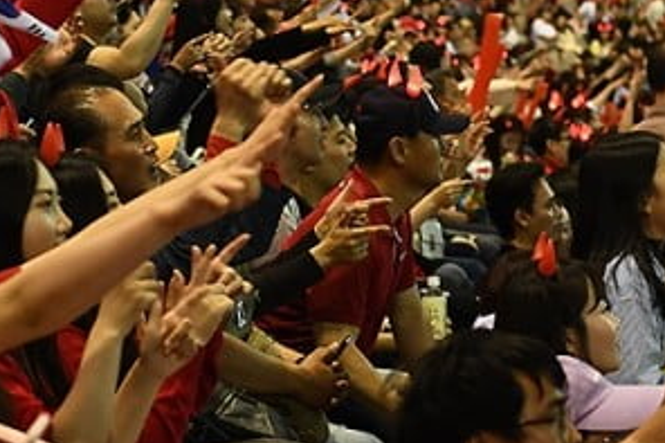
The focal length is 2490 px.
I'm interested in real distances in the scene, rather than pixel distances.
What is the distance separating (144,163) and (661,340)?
120cm

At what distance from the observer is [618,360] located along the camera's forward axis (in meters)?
4.92

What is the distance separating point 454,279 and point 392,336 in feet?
3.88

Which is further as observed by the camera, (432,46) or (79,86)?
(432,46)

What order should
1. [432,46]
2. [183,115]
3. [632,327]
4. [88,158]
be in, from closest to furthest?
1. [88,158]
2. [632,327]
3. [183,115]
4. [432,46]

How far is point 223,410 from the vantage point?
472 centimetres

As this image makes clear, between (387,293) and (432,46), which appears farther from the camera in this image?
(432,46)

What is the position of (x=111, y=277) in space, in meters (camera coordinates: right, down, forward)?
(-0.28, 0.07, 3.11)

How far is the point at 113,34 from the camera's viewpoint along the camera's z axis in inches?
309

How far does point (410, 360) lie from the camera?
5802mm

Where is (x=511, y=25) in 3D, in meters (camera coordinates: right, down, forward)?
(1.40, -1.54, 19.73)

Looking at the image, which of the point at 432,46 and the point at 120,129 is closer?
the point at 120,129

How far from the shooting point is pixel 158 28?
6.49m

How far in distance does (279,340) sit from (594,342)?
0.86 m

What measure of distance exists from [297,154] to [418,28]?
412 inches

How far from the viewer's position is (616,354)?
4775 mm

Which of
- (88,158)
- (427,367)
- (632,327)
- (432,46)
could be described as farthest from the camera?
(432,46)

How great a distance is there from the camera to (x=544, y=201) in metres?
6.30

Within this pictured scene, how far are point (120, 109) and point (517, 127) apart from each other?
5527 millimetres

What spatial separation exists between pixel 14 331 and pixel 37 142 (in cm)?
154

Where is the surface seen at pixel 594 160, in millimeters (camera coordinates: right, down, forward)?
(576, -133, 5518)

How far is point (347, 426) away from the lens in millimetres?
5675

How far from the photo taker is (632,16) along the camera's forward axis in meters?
21.4
